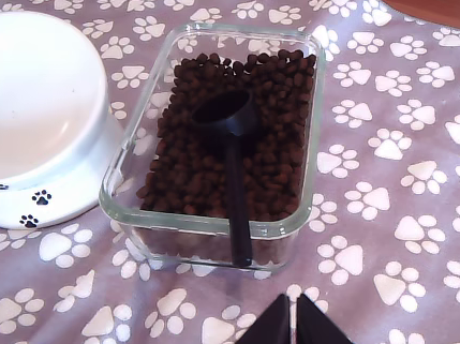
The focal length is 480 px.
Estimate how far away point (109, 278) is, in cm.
30.2
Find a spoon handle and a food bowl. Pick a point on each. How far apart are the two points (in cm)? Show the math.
Spoon handle: pixel (240, 241), depth ≈ 23.0 cm
Food bowl: pixel (28, 134), depth ≈ 34.5 cm
Offset across the image ≈ 17.4 cm
Depth offset = 34.5 − 23.0 = 11.5 cm
Distance = √(offset across the image² + depth offset²) = √(17.4² + 11.5²) = 20.9 cm
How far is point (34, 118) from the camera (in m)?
0.351
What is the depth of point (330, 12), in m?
0.452
